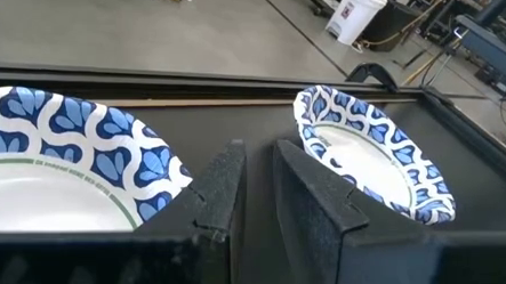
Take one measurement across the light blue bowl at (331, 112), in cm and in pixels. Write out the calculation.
True span ≈ 18.5 cm
Opposite edges: (296, 99), (455, 208)
Span in the image = √((455 - 296)² + (208 - 99)²) = 193 px
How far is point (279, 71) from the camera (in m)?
2.464
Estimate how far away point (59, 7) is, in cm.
186.6
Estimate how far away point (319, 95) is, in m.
0.424
